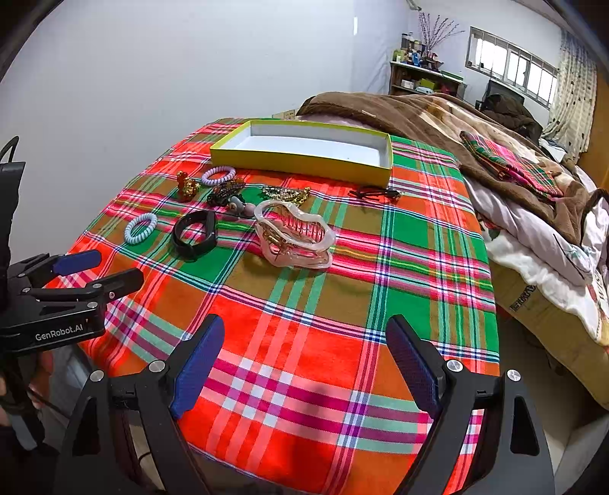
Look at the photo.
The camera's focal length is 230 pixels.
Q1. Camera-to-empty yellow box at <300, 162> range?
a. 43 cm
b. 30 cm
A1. b

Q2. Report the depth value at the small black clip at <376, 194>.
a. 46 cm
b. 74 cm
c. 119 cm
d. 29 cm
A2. d

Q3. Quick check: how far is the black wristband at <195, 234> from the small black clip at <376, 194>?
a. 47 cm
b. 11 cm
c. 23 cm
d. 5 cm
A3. c

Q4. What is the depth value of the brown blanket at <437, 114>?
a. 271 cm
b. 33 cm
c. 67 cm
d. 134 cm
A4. c

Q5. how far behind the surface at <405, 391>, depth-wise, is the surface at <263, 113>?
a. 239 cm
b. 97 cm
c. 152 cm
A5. b

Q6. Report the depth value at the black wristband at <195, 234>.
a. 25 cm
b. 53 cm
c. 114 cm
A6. a

